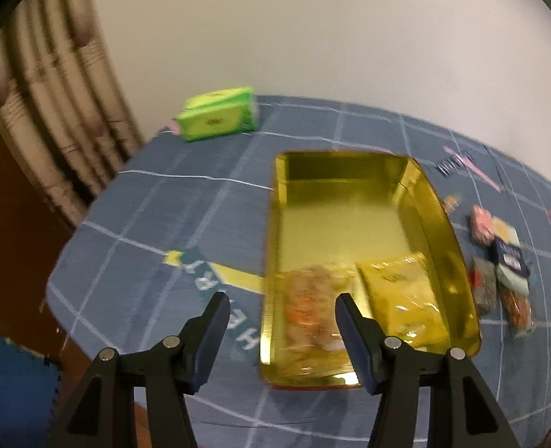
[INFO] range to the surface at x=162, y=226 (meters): 0.272
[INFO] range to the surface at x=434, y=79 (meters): 0.322
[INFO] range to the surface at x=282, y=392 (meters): 0.153
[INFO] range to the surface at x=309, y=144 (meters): 0.347
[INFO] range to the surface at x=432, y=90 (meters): 0.341
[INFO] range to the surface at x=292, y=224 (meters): 0.254
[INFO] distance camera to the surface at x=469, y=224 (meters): 0.232
